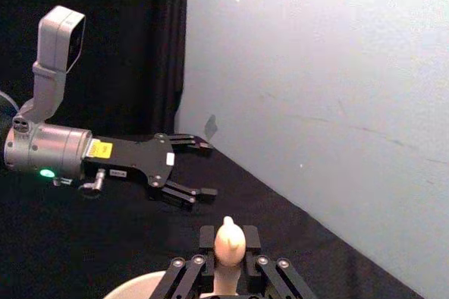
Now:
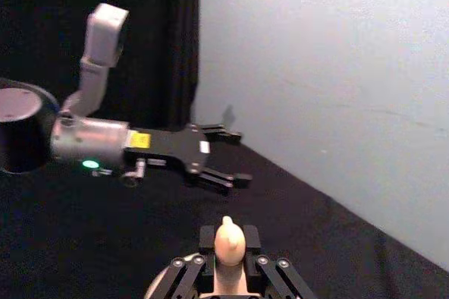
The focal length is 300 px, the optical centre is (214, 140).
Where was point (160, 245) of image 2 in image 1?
[122, 260]
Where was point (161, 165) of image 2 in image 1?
[123, 177]
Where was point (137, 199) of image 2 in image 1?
[105, 209]
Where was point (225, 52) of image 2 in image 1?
[209, 61]
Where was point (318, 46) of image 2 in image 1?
[299, 59]
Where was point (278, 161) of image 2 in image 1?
[257, 173]
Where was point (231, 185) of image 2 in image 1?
[194, 200]
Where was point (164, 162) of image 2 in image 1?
[125, 174]
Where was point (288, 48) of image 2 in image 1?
[270, 59]
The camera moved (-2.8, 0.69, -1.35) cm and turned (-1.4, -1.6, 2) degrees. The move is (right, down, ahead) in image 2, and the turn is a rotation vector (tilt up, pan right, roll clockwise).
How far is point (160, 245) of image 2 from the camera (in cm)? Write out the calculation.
Same point in image 1: (122, 260)
Lens distortion: small
With the camera's turn undone = (122, 260) rotated by (1.4, 1.6, -2) degrees = (136, 254)
Parallax in x = 136 − 160 = -24 px
Pixels from centre = 136 − 214 = -78 px
Depth = (focal length × move right − pixels from centre × move ahead) / parallax = (300 × (-2.8) − (-78) × (-1.35)) / (-24) = (-840 − 105.3) / (-24) = -945.3 / (-24) = 39.4 cm
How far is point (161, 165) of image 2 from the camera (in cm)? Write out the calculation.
Same point in image 1: (123, 177)
Lens distortion: small
With the camera's turn undone = (123, 177) rotated by (1.4, 1.6, -2) degrees = (134, 172)
Parallax in x = 134 − 161 = -27 px
Pixels from centre = 134 − 214 = -80 px
Depth = (focal length × move right − pixels from centre × move ahead) / parallax = (300 × (-2.8) − (-80) × (-1.35)) / (-27) = (-840 − 108) / (-27) = -948 / (-27) = 35.1 cm
